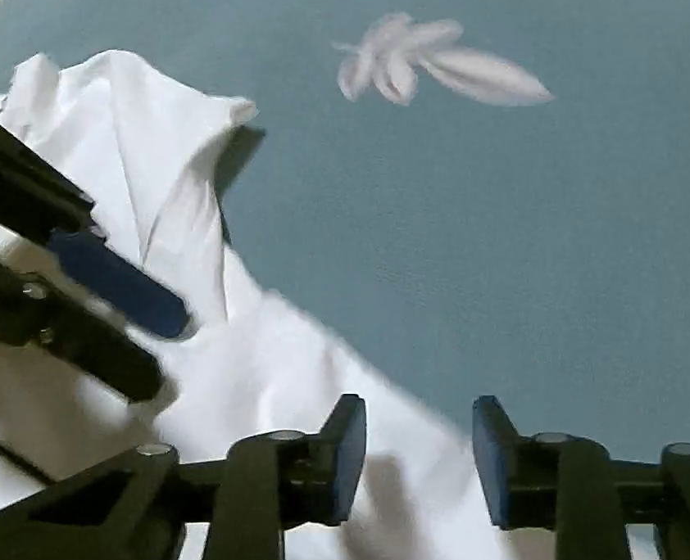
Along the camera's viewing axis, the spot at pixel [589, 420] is 18.2 cm out.
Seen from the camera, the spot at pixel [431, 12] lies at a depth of 32.9 cm.
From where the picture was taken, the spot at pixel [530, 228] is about 22.8 cm away.
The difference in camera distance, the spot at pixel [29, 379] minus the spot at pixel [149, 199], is -4.5 cm.
